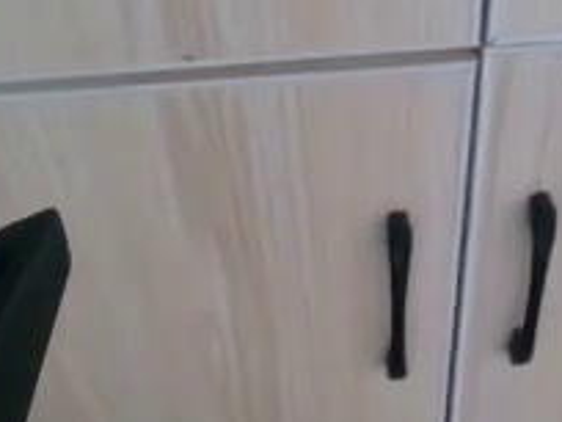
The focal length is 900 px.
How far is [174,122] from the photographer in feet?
1.321

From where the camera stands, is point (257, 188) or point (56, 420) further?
point (56, 420)

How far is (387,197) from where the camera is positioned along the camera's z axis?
43.9 centimetres

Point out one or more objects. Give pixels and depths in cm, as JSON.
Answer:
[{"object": "cabinet doors", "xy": [301, 329], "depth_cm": 50.9}]

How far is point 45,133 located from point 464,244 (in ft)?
0.699

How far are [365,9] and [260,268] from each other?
0.523 feet

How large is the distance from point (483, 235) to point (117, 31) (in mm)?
210

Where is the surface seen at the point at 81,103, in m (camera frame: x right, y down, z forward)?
(-0.083, -0.045, 0.394)

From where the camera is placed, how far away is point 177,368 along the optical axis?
53.2 centimetres

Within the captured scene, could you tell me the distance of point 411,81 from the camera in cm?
39.0

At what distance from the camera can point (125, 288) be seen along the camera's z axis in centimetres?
47.9

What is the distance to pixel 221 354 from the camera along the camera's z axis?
0.524 m

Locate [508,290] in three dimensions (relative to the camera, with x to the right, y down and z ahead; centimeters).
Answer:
(12.7, 4.5, 49.3)

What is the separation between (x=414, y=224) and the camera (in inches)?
17.82

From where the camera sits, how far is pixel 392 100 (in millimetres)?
399

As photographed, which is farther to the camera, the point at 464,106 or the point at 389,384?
the point at 389,384

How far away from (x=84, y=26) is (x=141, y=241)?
0.407 feet
